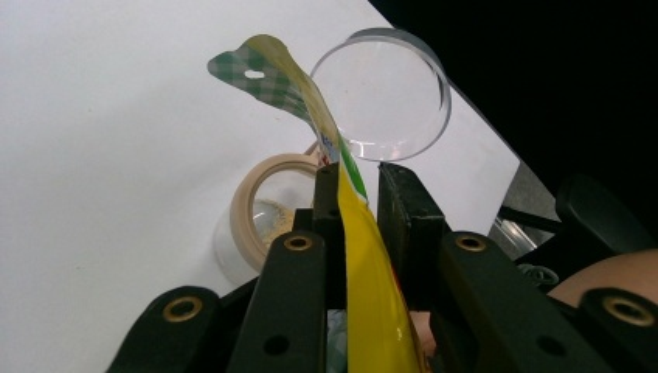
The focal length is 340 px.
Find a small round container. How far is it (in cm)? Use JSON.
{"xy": [380, 80], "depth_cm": 18.3}
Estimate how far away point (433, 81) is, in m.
0.173
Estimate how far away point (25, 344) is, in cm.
19.9
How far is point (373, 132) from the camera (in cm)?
20.6
